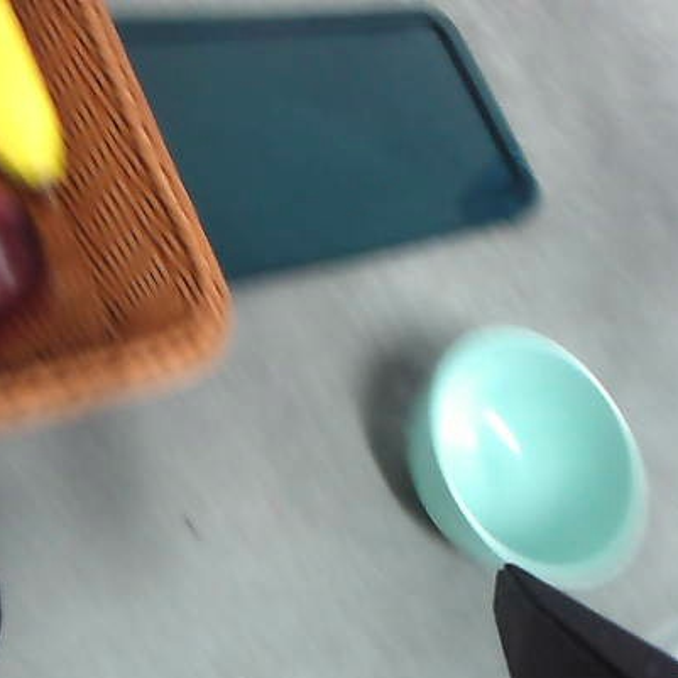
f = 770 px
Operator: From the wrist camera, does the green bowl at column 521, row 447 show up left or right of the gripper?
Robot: Right
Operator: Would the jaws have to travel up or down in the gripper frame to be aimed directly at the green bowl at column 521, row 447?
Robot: Down
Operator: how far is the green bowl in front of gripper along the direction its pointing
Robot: 11.2 inches
